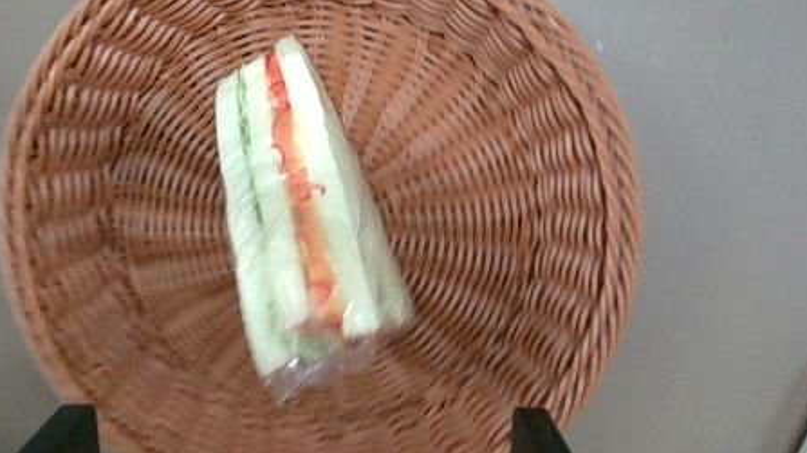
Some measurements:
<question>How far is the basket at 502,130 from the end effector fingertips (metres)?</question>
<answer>0.216</answer>
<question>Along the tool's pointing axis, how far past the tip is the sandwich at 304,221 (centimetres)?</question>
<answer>10.7</answer>
